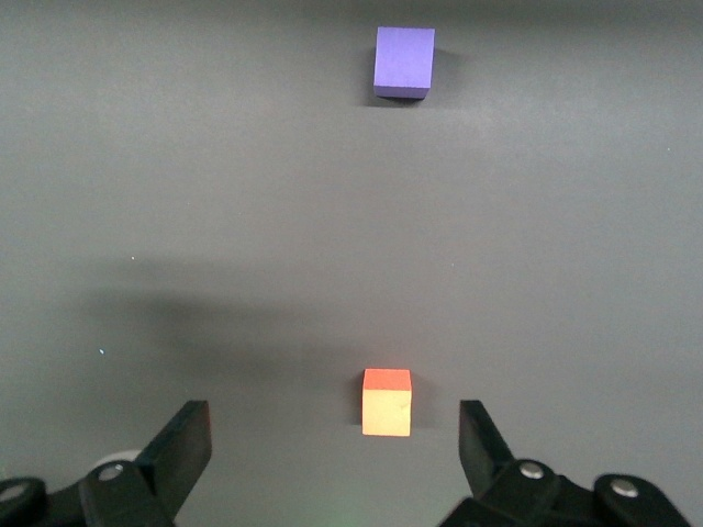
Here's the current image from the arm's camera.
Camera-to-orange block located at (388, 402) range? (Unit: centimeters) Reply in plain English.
In this image, the depth of the orange block located at (388, 402) is roughly 52.4 cm.
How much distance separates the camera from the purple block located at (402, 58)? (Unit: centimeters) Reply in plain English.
From the lens, the purple block located at (402, 58) is about 45.2 cm away.
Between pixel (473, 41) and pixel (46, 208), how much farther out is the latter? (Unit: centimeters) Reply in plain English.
The front-to-back separation from pixel (473, 41) back to pixel (46, 208) is 7.9 cm.
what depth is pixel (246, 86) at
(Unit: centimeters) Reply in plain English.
The range from the camera to pixel (246, 86) is 52.3 cm.
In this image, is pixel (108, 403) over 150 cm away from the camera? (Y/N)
N
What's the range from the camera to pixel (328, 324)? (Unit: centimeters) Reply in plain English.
The z-distance from the camera to pixel (328, 324) is 57.2 cm.
